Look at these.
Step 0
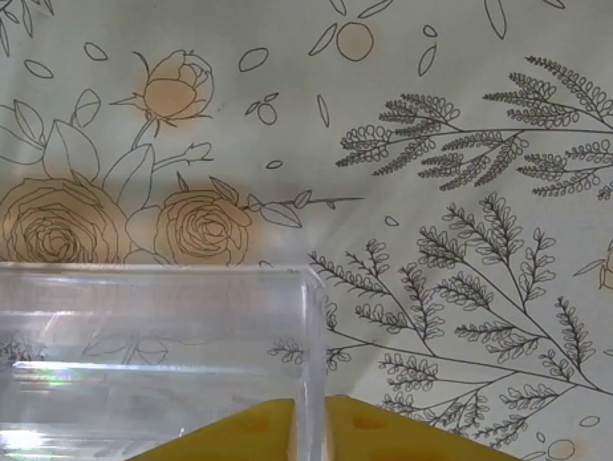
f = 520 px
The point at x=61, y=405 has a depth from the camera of 16 cm.
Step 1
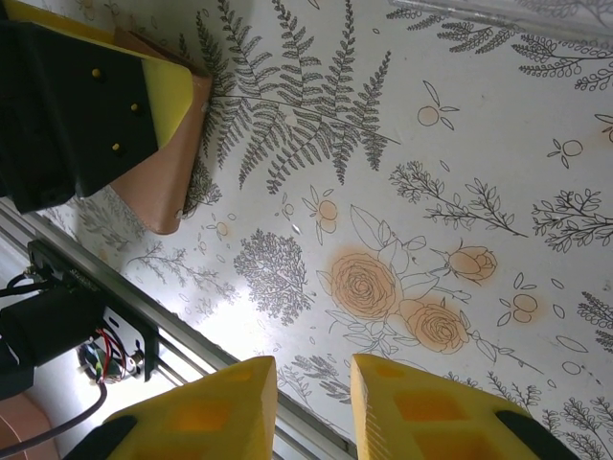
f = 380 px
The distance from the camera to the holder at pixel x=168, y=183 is 22 cm.
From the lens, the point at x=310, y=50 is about 17 cm away.
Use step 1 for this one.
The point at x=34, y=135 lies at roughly 13 cm from the camera.
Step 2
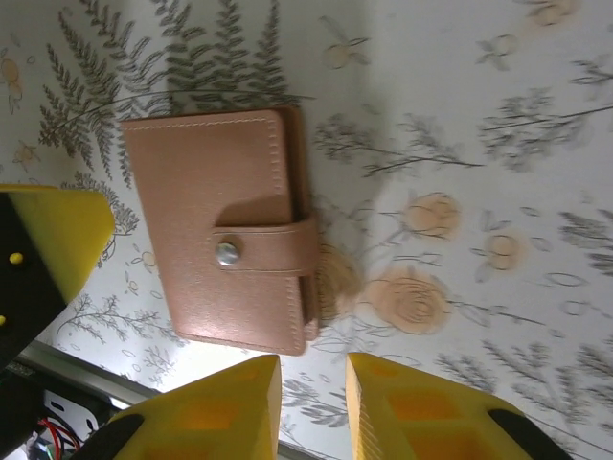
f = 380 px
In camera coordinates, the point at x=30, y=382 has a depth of 30 cm.
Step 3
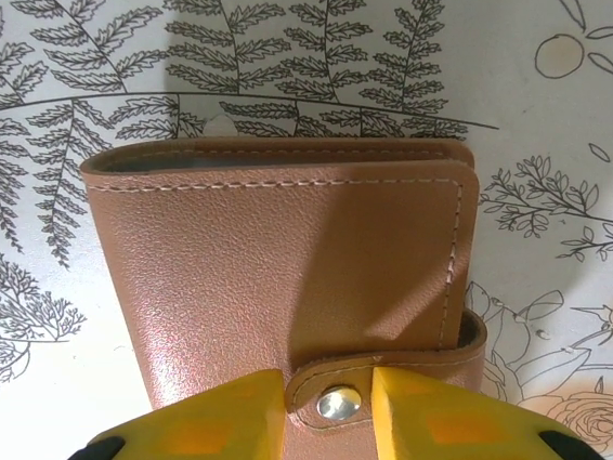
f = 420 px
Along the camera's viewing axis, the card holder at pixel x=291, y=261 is 8 cm out.
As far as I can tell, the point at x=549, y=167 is 8 cm from the camera.
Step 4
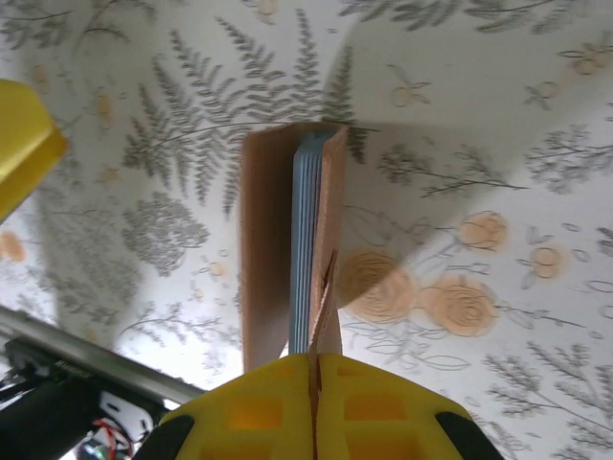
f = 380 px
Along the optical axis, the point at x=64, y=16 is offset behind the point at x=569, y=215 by 8 cm.
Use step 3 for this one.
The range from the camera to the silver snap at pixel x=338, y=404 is 9 cm.
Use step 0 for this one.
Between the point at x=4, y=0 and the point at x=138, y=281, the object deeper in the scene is the point at x=138, y=281.
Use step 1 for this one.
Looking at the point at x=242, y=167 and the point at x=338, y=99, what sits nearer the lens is the point at x=338, y=99.
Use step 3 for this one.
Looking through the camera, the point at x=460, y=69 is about 8 cm away.
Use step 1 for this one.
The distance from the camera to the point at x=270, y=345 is 25 cm.
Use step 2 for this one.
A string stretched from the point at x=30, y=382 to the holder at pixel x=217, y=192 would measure 28 cm.
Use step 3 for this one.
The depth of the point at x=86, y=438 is 15 cm.
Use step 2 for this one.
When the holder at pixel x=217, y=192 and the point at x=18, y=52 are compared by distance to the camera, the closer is the holder at pixel x=217, y=192.
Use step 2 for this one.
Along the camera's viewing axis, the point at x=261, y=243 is 14 cm out.
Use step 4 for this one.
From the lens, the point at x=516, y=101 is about 14 cm away.
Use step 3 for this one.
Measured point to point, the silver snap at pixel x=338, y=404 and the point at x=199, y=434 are 3 cm apart.
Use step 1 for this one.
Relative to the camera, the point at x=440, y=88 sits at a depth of 15 cm.
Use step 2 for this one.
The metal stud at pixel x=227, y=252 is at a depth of 15 cm.
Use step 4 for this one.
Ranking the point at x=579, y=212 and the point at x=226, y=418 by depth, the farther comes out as the point at x=579, y=212.
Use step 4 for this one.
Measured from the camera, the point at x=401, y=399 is 7 cm away.
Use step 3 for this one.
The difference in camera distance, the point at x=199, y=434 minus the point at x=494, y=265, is -3 cm.
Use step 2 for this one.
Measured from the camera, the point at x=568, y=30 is 10 cm away.
